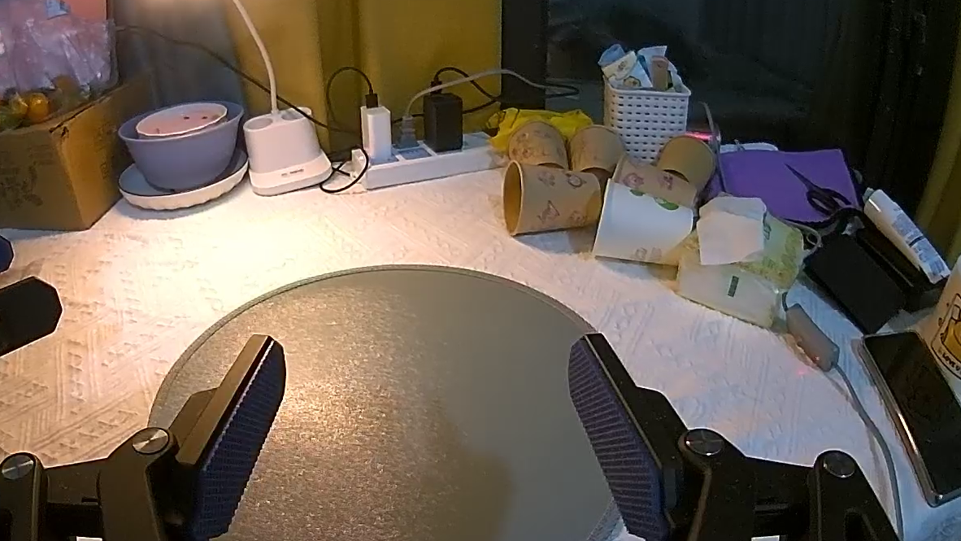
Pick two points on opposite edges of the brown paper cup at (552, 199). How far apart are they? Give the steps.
Real size: about 5.8 cm
Opposite edges: (552, 167), (552, 229)
Apparent size = 229 - 167 = 62 px
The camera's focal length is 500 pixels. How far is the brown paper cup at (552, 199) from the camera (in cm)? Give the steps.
Distance = focal length * real size / apparent size = 500 * 5.8 / 62 = 46.8 cm
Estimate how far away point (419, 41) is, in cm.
59.9
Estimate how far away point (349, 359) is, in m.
0.334
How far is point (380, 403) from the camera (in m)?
0.296
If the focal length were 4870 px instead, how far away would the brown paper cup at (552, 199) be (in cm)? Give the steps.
Distance = focal length * real size / apparent size = 4870 * 5.8 / 62 = 455.6 cm
